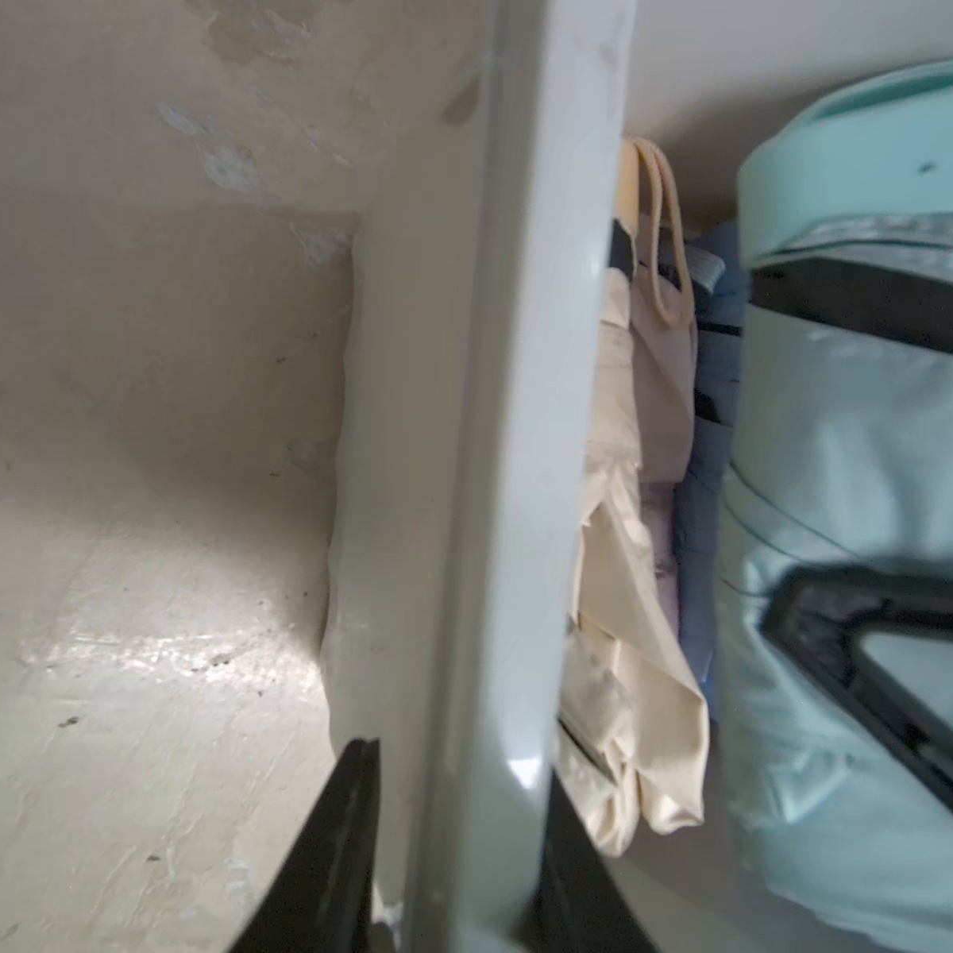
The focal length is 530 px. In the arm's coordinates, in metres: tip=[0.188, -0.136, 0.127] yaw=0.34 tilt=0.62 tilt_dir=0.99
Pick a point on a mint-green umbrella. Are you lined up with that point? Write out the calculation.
Mint-green umbrella: pixel (949, 453)
Where the gripper would land if lowered vertically: (294, 583)
Error right in the picture ~ 0.083 m
Error up in the picture ~ 0.050 m
Picture right, in the arm's axes = (cos(yaw), sin(yaw)) = (cos(0.34), sin(0.34)) = (0.943, 0.333)
Picture up, in the arm's axes = (-sin(yaw), cos(yaw)) = (-0.333, 0.943)
Move = error right * picture right + error up * picture up = 0.083 * (0.943, 0.333) + 0.050 * (-0.333, 0.943) = (0.062, 0.075) m
New position = tip + move = (0.188, -0.136) + (0.062, 0.075) = (0.250, -0.061) m
Length of the move = sqrt(0.062**2 + 0.075**2) = 0.097 m
Lined up (within 0.02 m)? 0.097 >= 0.02, so no
